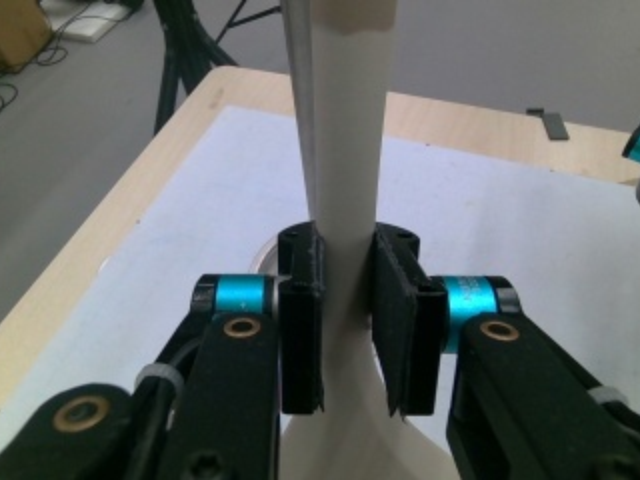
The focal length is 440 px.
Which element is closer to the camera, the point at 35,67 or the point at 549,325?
the point at 549,325

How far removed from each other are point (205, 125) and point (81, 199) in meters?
1.002

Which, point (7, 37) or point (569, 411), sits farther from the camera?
point (7, 37)

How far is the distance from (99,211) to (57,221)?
994 mm

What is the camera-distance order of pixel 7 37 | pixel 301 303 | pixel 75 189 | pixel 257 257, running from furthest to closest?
pixel 7 37, pixel 75 189, pixel 257 257, pixel 301 303

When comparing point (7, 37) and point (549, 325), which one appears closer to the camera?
point (549, 325)

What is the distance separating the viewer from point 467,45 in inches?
65.67

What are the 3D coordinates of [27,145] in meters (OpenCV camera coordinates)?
(-1.056, -0.343, 1.511)

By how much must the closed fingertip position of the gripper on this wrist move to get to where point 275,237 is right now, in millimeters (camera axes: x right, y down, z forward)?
(-48, -10, 303)

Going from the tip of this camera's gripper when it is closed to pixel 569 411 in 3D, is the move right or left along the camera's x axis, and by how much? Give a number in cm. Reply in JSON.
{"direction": "right", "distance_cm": 2.6}

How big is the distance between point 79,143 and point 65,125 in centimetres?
13.7

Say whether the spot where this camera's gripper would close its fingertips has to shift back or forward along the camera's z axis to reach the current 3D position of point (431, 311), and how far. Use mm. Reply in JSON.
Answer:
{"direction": "back", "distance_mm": 38}

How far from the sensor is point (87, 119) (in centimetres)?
157.4

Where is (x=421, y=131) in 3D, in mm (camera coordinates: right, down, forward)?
(118, -128, 515)

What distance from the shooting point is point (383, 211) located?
1.424 ft

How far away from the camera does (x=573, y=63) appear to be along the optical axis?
1.566 metres

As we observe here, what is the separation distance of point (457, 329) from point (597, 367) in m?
0.328

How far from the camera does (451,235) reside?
41.4 cm

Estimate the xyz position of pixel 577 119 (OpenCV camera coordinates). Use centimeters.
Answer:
(81.5, -38.5, 140.4)

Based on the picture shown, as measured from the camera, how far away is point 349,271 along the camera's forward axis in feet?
0.344

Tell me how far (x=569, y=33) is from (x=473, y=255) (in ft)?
5.594

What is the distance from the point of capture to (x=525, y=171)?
1.492 ft

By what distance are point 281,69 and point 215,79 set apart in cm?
108.8

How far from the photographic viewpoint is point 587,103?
144.0cm

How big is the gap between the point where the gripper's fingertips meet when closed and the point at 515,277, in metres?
0.317

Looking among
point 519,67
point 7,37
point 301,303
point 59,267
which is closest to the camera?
point 301,303

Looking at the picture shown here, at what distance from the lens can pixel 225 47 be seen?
5.655ft
